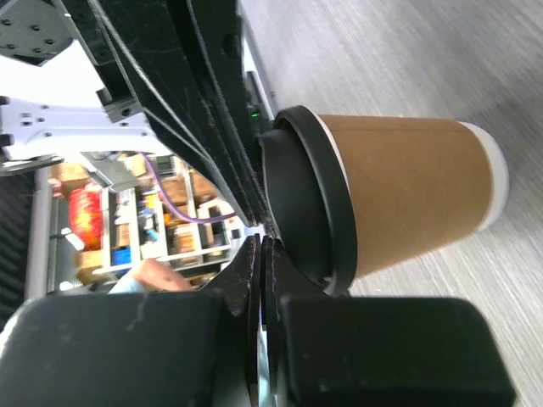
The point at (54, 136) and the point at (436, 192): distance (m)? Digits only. 0.42
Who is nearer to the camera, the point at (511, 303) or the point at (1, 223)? point at (511, 303)
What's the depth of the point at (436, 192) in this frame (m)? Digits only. 0.14
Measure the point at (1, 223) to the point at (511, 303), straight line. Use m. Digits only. 4.14
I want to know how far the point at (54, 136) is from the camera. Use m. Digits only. 0.39
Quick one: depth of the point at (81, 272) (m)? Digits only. 3.37
